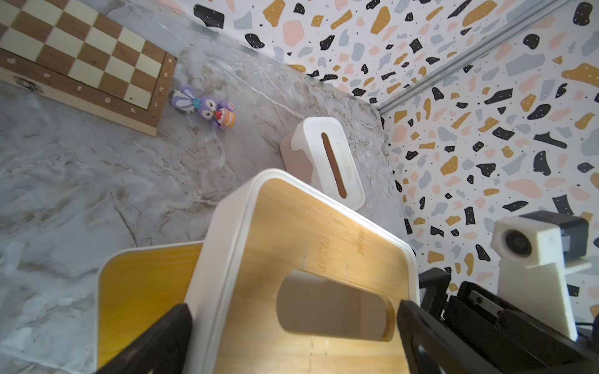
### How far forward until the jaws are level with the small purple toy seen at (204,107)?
about 300 mm

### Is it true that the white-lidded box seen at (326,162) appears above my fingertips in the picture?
yes

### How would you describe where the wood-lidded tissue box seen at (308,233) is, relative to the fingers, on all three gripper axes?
right 7 mm, then up 14 mm, then forward 36 mm

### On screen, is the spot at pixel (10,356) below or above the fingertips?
below

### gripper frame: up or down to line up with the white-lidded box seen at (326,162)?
down

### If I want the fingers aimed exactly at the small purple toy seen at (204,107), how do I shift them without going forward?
left 148 mm, then up 53 mm

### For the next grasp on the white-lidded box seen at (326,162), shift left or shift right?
right

